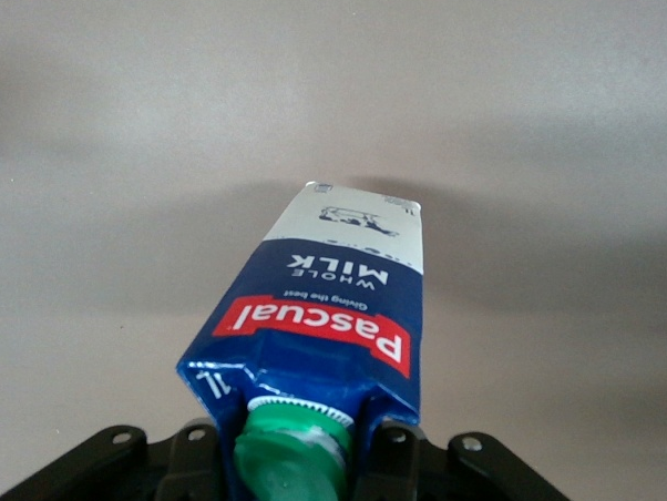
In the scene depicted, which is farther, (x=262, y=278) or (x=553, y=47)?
(x=553, y=47)

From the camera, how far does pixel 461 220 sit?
1.161 feet

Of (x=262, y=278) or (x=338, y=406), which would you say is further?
(x=262, y=278)

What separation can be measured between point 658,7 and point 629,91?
0.056 metres

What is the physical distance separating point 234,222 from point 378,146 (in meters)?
0.137

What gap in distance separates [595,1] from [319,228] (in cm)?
28.1

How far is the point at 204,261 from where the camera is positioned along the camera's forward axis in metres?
0.383

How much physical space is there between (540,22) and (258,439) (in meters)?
0.339

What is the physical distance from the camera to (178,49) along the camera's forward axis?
334mm

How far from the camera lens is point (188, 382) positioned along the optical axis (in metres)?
0.116

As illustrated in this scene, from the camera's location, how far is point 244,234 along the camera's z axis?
373 mm

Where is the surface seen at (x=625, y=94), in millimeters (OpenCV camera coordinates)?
(219, -117, 317)

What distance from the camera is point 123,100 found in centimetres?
34.9

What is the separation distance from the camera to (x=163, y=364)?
417mm

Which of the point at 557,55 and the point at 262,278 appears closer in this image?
the point at 262,278

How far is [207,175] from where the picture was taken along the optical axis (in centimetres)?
36.1

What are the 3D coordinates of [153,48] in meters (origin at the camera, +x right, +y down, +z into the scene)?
(-0.141, -0.158, 0.336)

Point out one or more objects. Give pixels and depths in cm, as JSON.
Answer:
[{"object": "carton", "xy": [324, 305], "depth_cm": 13.3}]
